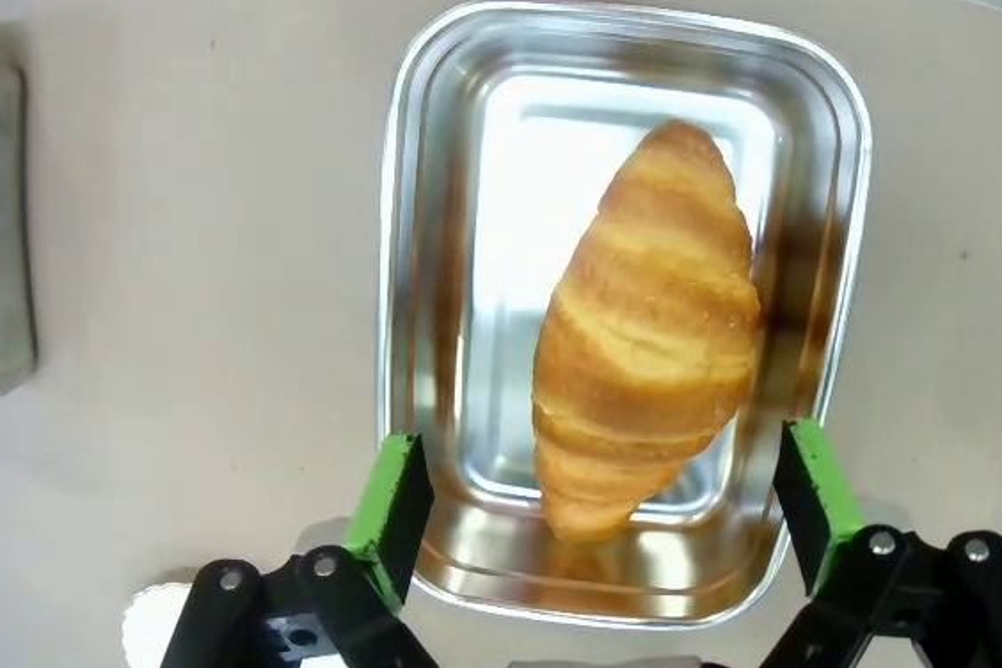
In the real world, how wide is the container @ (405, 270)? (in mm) Just about 127 millimetres.
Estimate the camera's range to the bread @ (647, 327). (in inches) Looks like 6.9 inches.
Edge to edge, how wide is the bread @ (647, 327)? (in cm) About 6.5 centimetres.
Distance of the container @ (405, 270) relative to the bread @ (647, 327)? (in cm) 6.8 centimetres or so.
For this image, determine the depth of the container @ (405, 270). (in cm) About 17.4 centimetres.
